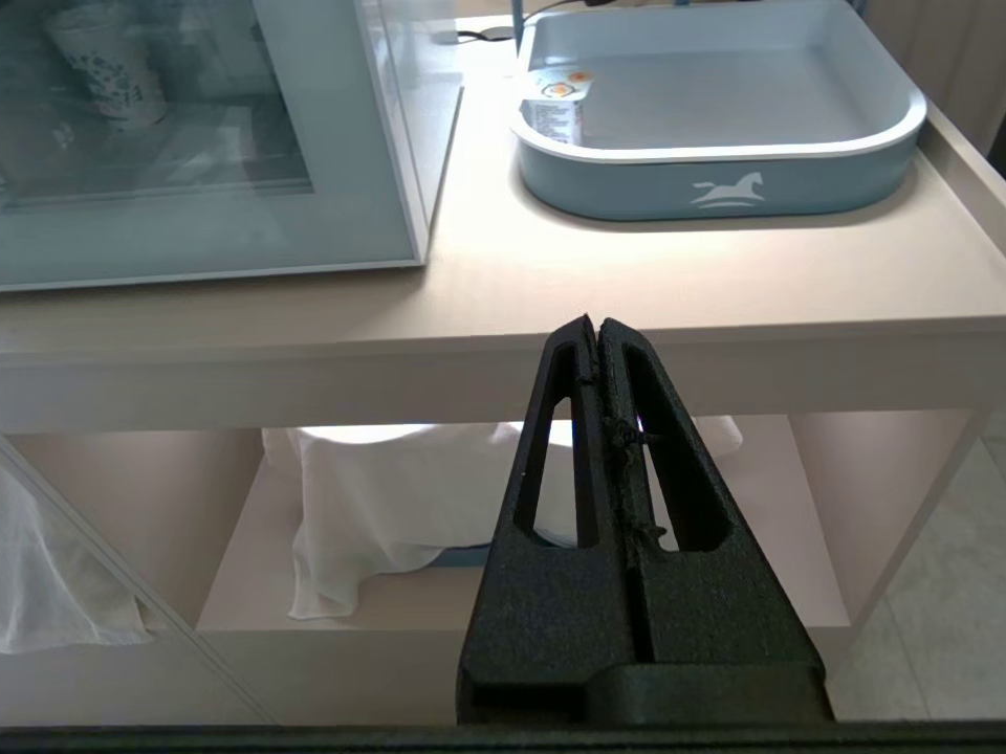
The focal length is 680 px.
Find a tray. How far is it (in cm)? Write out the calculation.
Position in the image: (717, 169)
Edge pixels: (507, 117), (924, 100)
Size in the image = sqrt((924 - 507)**2 + (117 - 100)**2) = 417 px
Physical size ~ 34.9 cm
Distance = focal length * physical size / size in the image = 680 * 34.9 / 417 = 56.9 cm
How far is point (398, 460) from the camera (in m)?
0.779
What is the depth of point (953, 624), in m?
1.226
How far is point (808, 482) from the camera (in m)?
0.968
